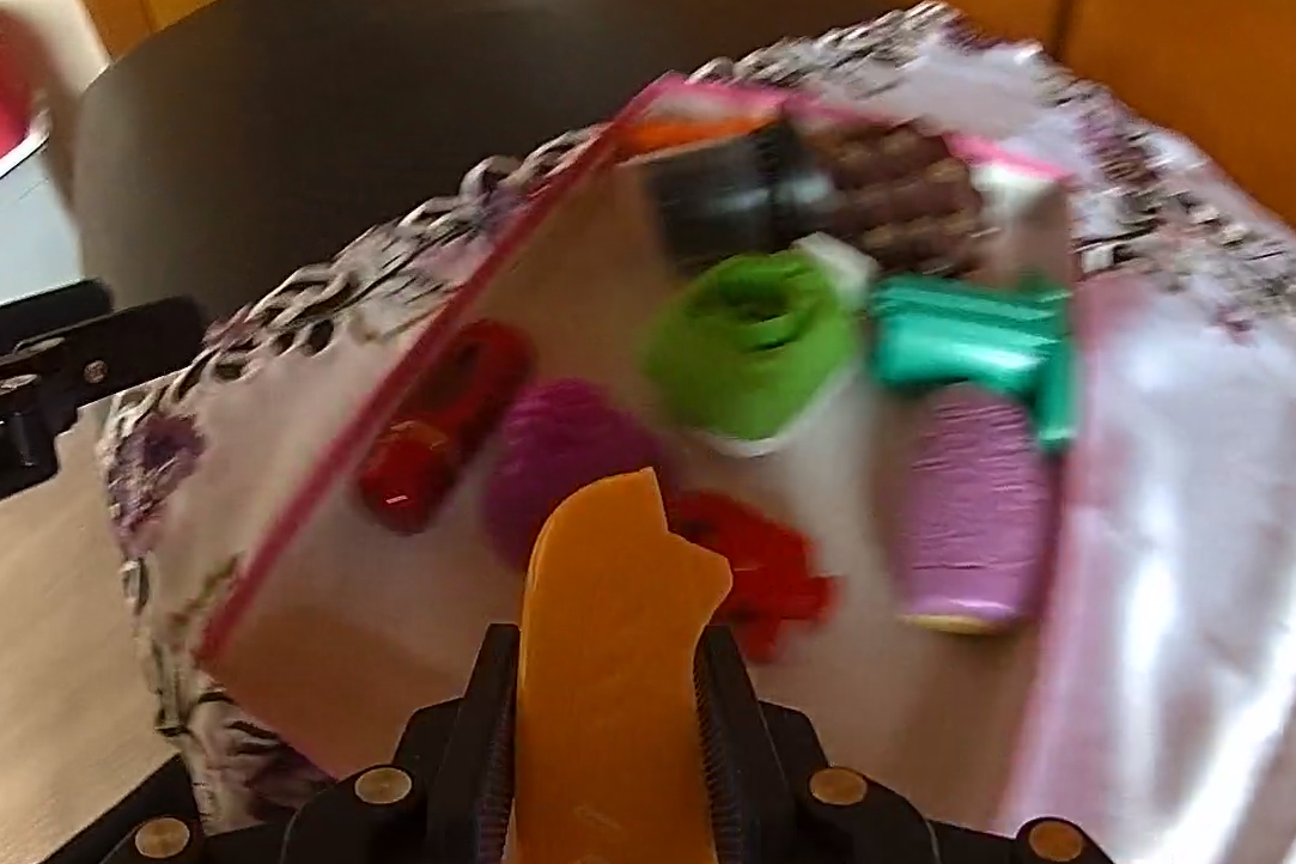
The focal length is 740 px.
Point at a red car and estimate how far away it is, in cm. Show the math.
Pixel: (445, 430)
Endpoints: (409, 397), (481, 449)
Size in pixels = √((481 − 409)² + (449 − 397)²) = 89 px
Real size ≈ 2.6 cm
Distance from the camera = focal length × real size ÷ size in pixels = 740 × 2.6 ÷ 89 = 21.6 cm
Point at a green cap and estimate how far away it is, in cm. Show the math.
Pixel: (756, 346)
Endpoints: (703, 272), (818, 402)
Size in pixels = √((818 − 703)² + (402 − 272)²) = 174 px
Real size ≈ 4.9 cm
Distance from the camera = focal length × real size ÷ size in pixels = 740 × 4.9 ÷ 174 = 20.8 cm
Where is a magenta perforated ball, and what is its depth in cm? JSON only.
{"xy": [559, 466], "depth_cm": 17.7}
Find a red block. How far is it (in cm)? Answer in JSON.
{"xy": [762, 561], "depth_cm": 17.5}
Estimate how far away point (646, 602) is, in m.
0.10
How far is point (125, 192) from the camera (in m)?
0.39
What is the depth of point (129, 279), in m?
0.32
